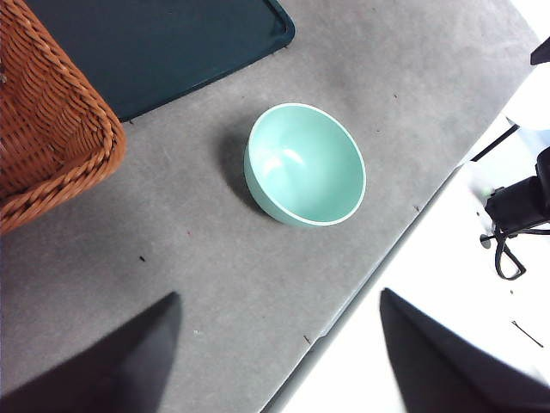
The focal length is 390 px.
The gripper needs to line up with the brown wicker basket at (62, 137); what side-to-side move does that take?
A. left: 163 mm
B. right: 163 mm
A. left: 163 mm
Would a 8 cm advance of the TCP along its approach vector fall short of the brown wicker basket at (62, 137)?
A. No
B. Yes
B. Yes
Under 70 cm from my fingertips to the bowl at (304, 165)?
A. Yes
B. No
A. Yes
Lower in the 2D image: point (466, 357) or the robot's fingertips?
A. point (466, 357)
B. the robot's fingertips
A. point (466, 357)
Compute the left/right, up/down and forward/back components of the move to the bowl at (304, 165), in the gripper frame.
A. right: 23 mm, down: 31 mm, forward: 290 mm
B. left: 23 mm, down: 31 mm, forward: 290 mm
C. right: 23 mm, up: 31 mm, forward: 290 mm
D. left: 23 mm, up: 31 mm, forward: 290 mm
A. right: 23 mm, down: 31 mm, forward: 290 mm
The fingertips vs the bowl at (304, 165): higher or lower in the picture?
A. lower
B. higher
A. lower
